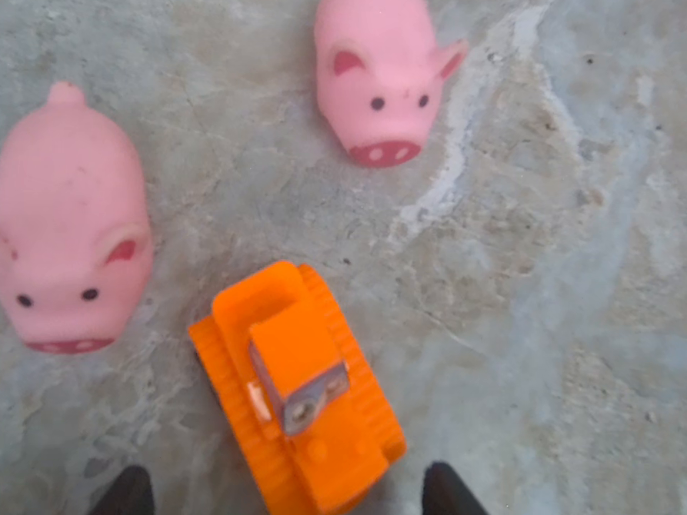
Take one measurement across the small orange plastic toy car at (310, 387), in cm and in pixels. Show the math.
True span ≈ 2.8 cm
Opposite edges: (232, 425), (365, 361)
Apparent span = √((365 - 232)² + (425 - 361)²) = 148 px
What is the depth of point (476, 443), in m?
0.115
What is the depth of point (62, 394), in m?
0.109
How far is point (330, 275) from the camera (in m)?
0.125
